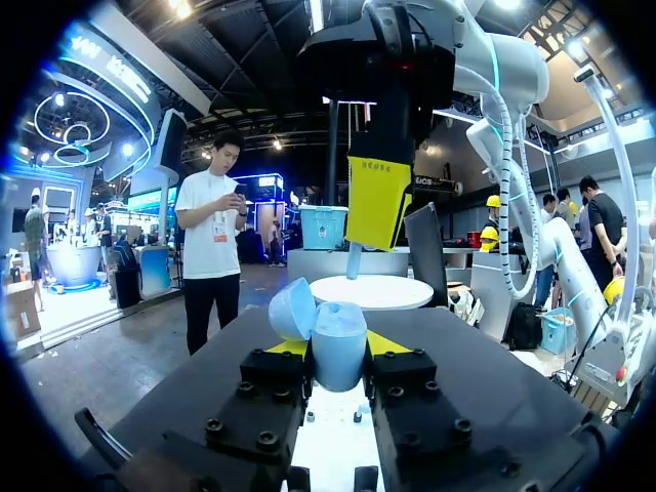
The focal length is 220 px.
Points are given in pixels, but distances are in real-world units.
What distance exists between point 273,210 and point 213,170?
4765 millimetres

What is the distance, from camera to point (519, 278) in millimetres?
1449

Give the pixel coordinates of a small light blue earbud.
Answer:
[355,262]

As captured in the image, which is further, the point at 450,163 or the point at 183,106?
the point at 450,163

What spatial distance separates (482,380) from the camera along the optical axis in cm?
25.8

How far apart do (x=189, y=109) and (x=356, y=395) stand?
4305 mm

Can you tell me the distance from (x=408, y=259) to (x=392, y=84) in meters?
1.495

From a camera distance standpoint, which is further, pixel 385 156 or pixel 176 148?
pixel 176 148

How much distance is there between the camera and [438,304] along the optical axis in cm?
97.5

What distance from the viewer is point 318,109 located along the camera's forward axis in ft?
14.534

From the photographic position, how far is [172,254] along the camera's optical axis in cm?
388.7

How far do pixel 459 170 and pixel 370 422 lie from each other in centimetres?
569.6

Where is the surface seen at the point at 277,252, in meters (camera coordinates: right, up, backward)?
(-1.582, -0.044, -5.495)

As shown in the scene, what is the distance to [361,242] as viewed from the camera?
98 millimetres

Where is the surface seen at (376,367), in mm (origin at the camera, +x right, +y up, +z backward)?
(17, -50, -81)

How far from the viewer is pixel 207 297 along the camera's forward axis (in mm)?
1007

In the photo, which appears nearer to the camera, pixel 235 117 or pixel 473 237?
pixel 473 237

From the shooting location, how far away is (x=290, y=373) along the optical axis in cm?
7.6
